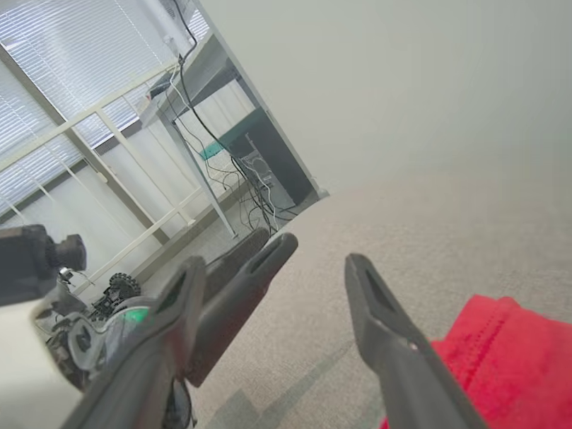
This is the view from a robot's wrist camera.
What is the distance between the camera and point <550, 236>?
Approximately 275 mm.
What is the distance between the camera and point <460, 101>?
Approximately 606 mm.
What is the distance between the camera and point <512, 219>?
Approximately 326 mm.
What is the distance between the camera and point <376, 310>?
Approximately 86 mm.
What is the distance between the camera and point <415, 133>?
Approximately 701 mm.
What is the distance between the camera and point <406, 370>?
Approximately 70 mm.
